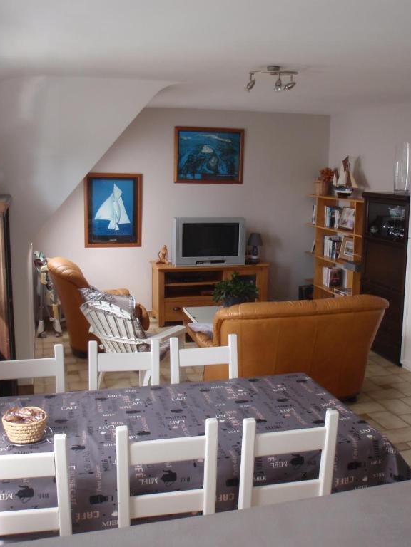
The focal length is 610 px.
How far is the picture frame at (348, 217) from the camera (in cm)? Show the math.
Edge pixels: (347, 207), (347, 229)
True size: about 24.8 cm
Size in the image = 229 - 207 = 22 px
Depth = focal length * true size / size in the image = 610 * 24.8 / 22 = 687.6 cm
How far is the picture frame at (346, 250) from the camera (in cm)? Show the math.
Edge pixels: (348, 237), (346, 260)
True size: about 26.3 cm
Size in the image = sqrt((348 - 346)^2 + (260 - 237)^2) = 23 px
Depth = focal length * true size / size in the image = 610 * 26.3 / 23 = 697.5 cm
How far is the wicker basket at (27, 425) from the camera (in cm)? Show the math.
Edge pixels: (1, 422), (47, 422)
True size: about 16.8 cm
Size in the image = 47 - 1 = 46 px
Depth = focal length * true size / size in the image = 610 * 16.8 / 46 = 222.8 cm
